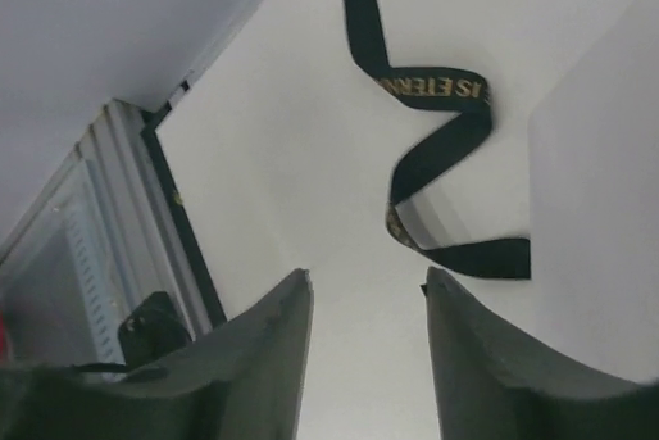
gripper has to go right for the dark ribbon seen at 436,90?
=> Yes.
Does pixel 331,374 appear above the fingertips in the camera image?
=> No.
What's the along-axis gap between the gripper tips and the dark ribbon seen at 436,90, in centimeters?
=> 16.1cm.
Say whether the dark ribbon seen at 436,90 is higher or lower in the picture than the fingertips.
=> Higher.
